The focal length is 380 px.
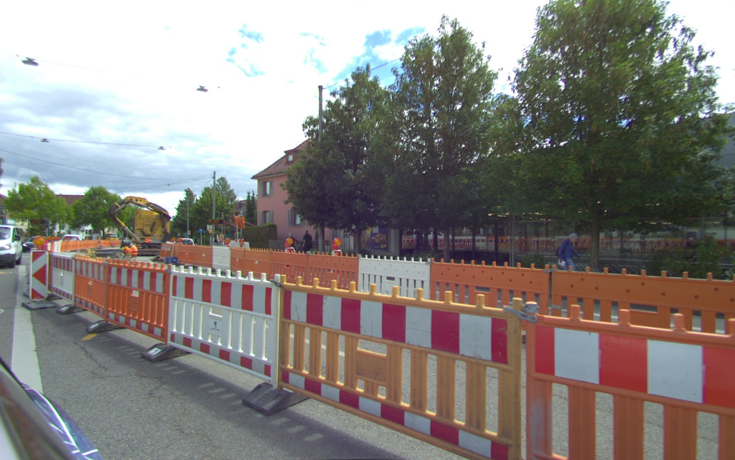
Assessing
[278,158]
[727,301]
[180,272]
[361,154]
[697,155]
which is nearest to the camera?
[727,301]

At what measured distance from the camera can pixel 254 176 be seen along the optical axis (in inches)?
1516

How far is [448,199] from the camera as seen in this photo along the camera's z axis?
14.7 metres

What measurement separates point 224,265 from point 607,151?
557 inches

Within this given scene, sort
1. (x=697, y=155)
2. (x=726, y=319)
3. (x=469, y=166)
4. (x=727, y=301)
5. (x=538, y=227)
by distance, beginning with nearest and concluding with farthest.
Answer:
(x=727, y=301) → (x=726, y=319) → (x=697, y=155) → (x=469, y=166) → (x=538, y=227)

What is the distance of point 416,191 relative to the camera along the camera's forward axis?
1798 cm

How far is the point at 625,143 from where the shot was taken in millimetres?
10586

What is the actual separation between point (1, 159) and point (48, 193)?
55.8m

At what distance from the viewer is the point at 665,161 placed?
10487 mm

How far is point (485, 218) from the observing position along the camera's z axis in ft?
58.0

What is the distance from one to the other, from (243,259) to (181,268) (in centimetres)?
545

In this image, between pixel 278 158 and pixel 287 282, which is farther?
pixel 278 158

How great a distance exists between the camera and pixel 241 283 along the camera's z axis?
11.7 metres

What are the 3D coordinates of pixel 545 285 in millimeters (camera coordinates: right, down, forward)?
(2627, 779, 5462)

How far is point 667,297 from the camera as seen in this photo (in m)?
4.46

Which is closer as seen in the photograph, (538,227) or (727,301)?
(727,301)

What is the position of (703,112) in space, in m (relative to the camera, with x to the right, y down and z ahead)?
(8.53, -2.82, 9.53)

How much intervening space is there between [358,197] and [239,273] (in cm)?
768

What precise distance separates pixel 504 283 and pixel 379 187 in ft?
49.5

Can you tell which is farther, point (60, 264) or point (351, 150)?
point (351, 150)

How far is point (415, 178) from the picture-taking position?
17254mm

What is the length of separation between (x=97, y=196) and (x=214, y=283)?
76693 mm

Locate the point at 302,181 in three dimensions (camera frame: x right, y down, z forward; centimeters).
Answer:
(-319, -245, 2050)
